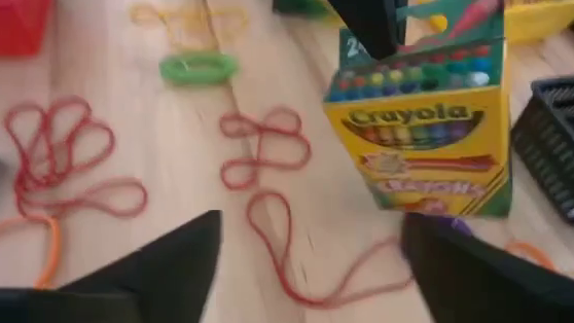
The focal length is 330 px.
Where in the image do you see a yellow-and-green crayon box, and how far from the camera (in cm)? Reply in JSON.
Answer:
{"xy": [425, 134], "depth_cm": 14.8}

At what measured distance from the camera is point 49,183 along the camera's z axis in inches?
8.66

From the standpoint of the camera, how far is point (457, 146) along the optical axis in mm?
148

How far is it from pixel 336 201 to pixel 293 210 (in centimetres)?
3.2

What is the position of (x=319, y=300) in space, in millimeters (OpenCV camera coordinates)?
(20, 85, 201)

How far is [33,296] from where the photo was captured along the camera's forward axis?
0.037 m

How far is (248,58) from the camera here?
30.0 cm

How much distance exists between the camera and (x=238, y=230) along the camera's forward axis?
0.717 ft

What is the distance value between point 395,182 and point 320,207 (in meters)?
0.061

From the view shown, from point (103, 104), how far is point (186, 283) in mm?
228

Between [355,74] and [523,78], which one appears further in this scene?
[523,78]

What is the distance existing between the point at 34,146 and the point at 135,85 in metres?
0.084

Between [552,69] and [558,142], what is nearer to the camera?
[558,142]

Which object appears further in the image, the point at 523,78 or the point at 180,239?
the point at 523,78

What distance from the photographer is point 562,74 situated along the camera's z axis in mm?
336

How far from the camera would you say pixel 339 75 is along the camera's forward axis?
162 mm

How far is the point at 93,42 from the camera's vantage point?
291 millimetres

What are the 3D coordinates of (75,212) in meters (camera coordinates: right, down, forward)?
(-0.136, 0.033, 0.213)
